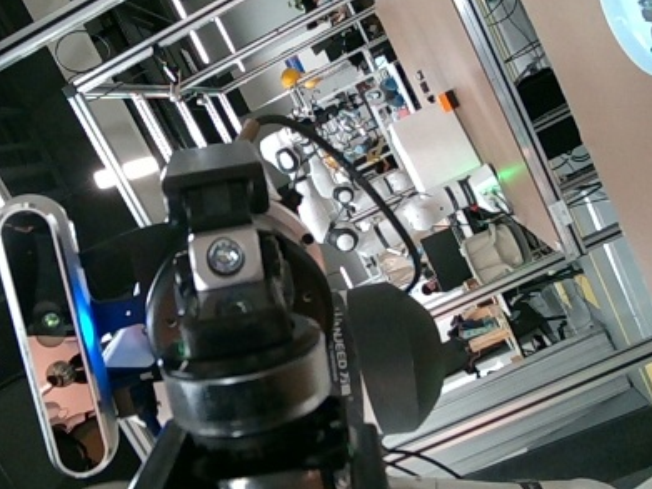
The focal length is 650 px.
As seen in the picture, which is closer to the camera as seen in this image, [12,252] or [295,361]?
[295,361]

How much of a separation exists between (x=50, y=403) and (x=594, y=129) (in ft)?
3.898

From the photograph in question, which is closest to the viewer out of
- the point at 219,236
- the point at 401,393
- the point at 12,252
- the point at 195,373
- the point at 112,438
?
the point at 195,373

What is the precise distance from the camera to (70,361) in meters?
0.278

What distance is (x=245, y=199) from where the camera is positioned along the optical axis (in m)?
0.171

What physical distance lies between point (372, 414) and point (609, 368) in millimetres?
1221

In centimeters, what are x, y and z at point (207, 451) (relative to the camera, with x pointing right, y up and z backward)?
(-2.6, -4.5, -14.1)

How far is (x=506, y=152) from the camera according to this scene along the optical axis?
2.356 metres

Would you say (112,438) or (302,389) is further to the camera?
(112,438)

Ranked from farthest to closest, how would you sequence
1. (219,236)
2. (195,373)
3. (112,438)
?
(112,438), (219,236), (195,373)

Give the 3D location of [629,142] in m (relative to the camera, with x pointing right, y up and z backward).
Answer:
(0.519, 0.174, -1.101)

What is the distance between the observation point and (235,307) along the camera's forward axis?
14.6 centimetres

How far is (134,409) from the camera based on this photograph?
0.303 metres

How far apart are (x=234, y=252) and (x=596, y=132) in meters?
1.229

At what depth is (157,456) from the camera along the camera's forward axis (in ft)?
0.459

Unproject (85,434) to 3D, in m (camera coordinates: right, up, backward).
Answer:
(-0.106, -0.084, -0.285)

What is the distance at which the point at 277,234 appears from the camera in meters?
0.194

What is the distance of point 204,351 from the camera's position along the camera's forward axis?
136mm

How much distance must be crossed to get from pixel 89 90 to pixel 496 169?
163.3cm

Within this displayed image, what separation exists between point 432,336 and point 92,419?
0.701 ft

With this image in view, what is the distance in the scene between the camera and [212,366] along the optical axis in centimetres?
13.3
